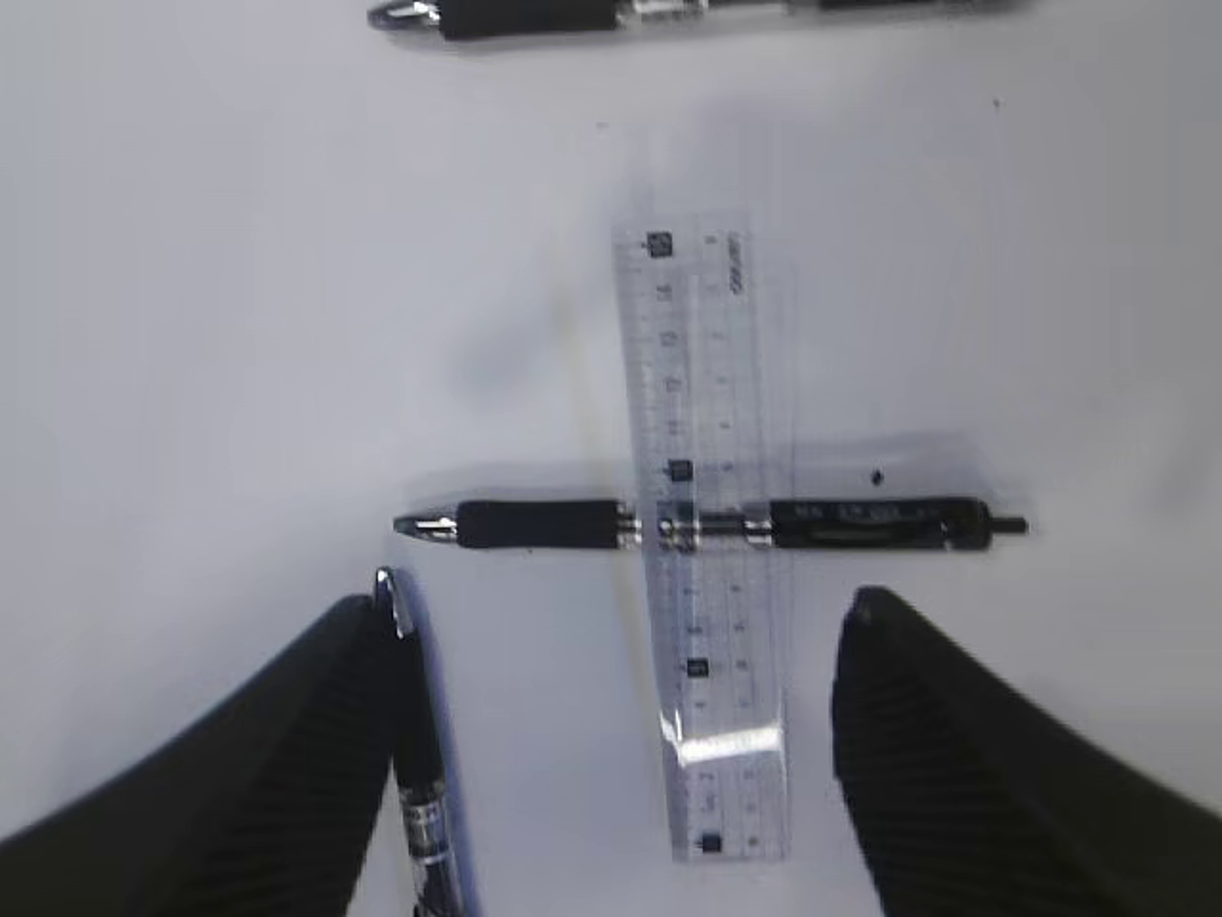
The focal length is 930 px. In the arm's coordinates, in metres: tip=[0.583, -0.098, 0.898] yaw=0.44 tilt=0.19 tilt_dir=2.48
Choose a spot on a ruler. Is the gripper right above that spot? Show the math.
Ruler: at (684, 276)
Where the gripper would land: (632, 427)
Gap right in the image ~ 0.011 m
Gap up in the image ~ 0.036 m
Image right, in the arm's axes = (cos(yaw), sin(yaw)) = (cos(0.44), sin(0.44)) = (0.905, 0.426)
Image up, in the arm's axes = (-sin(yaw), cos(yaw)) = (-0.426, 0.905)
Move = gap right * image right + gap up * image up = 0.011 * (0.905, 0.426) + 0.036 * (-0.426, 0.905) = (-0.005, 0.037) m
New position = tip + move = (0.583, -0.098) + (-0.005, 0.037) = (0.578, -0.061) m
Distance to move = sqrt((-0.005)**2 + 0.037**2) = 0.037 m
Lined up (within 0.02 m)? 0.037 >= 0.02, so no
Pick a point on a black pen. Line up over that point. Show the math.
Black pen: at (936, 524)
Where the gripper would land: (632, 427)
Gap right in the image ~ 0.070 m
Gap up in the image ~ -0.021 m
Image right, in the arm's axes = (cos(yaw), sin(yaw)) = (cos(0.44), sin(0.44)) = (0.905, 0.426)
Image up, in the arm's axes = (-sin(yaw), cos(yaw)) = (-0.426, 0.905)
Move = gap right * image right + gap up * image up = 0.070 * (0.905, 0.426) + (-0.021) * (-0.426, 0.905) = (0.072, 0.011) m
New position = tip + move = (0.583, -0.098) + (0.072, 0.011) = (0.655, -0.087) m
Distance to move = sqrt(0.072**2 + 0.011**2) = 0.073 m
Lined up already (within 0.02 m)? 0.073 >= 0.02, so no
